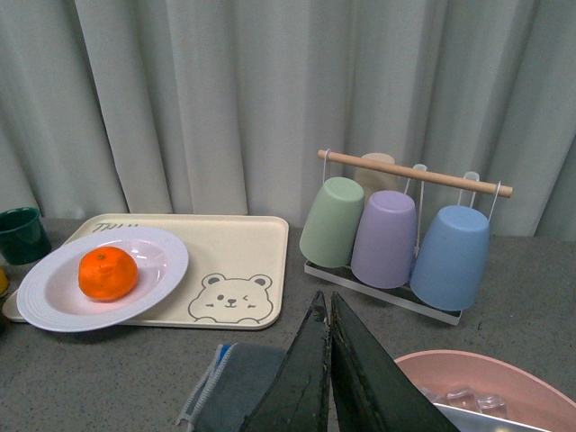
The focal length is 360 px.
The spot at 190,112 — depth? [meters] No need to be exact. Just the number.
0.56
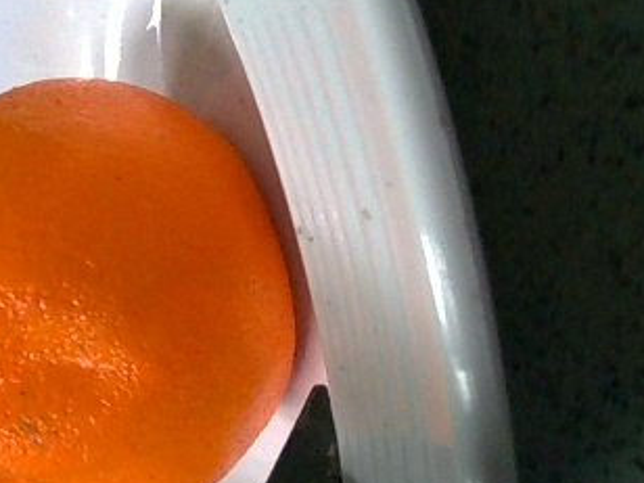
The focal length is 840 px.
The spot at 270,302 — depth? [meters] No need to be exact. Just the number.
0.13
